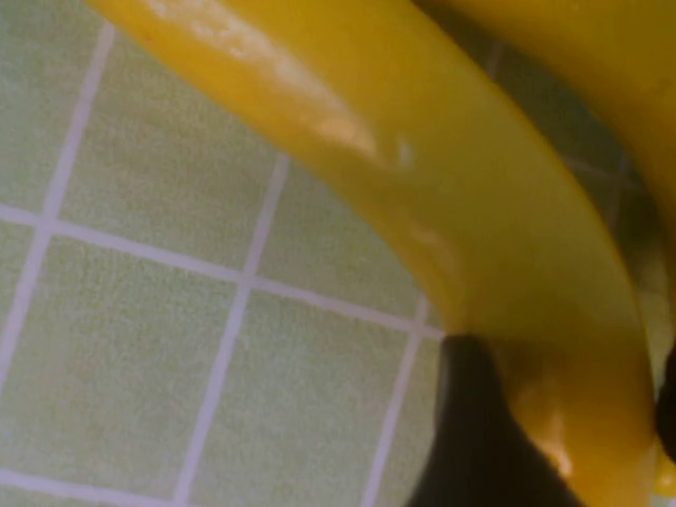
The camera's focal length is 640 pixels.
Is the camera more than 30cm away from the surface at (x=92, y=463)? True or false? false
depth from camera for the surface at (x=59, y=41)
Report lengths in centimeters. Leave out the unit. 13
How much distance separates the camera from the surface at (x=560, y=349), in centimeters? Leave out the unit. 11
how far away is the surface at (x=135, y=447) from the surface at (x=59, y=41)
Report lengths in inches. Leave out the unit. 3
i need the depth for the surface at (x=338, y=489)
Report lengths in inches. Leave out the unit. 6
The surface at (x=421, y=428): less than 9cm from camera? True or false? false
